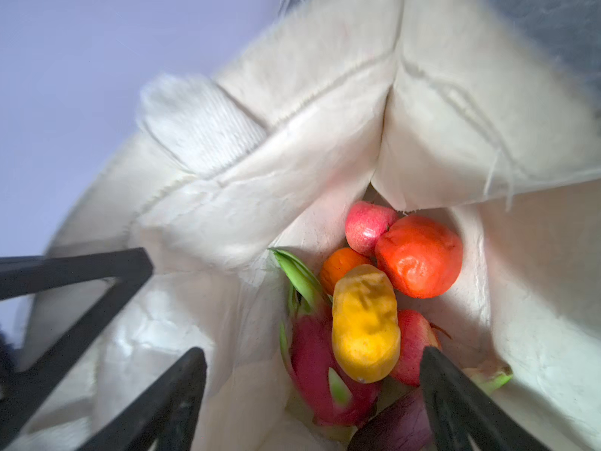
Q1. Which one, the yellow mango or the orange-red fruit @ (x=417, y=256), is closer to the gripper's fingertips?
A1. yellow mango

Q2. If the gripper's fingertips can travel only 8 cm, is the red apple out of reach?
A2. yes

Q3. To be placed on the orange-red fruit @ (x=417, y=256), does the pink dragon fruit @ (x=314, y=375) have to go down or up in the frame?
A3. up

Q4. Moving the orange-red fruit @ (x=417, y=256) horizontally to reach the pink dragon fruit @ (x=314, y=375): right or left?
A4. left

